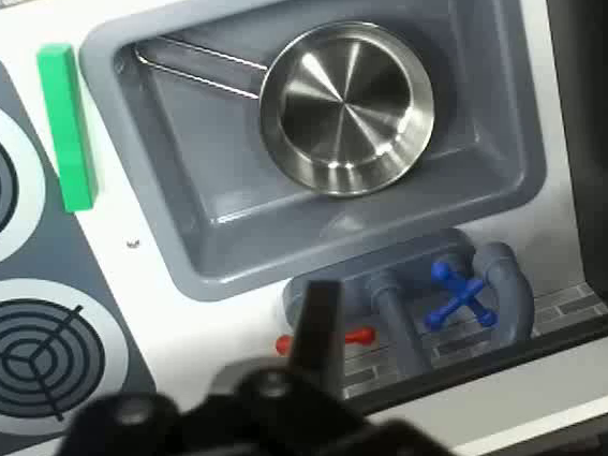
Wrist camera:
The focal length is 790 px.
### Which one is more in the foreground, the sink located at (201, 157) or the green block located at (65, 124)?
The green block sits closer.

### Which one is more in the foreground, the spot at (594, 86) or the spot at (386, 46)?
The spot at (594, 86) sits closer.

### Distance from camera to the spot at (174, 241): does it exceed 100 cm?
no

